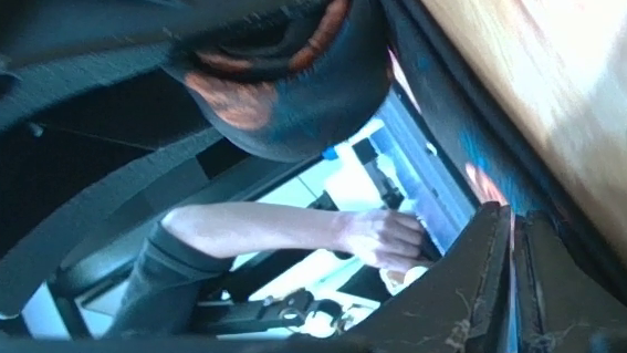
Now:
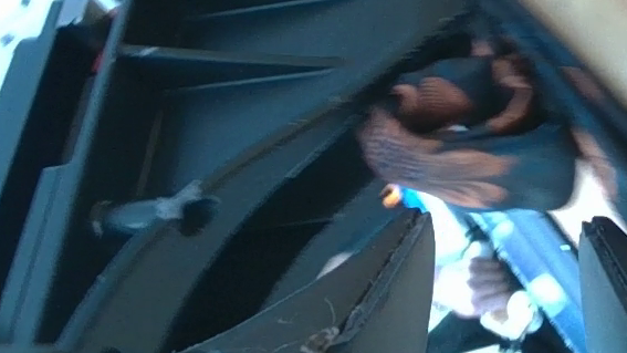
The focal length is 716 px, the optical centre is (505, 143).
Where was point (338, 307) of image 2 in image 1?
on the gripper
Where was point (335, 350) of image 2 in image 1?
on the gripper
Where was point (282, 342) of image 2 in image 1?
on the gripper
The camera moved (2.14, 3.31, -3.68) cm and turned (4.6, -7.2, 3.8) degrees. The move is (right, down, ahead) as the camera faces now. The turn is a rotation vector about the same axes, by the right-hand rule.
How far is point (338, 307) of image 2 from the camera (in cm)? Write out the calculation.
In image 1: it moves with the camera, so can't triangulate
Depth by eye ≈ 9.2 cm
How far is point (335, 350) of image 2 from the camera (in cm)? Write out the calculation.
In image 1: it moves with the camera, so can't triangulate
Depth by eye ≈ 7.7 cm
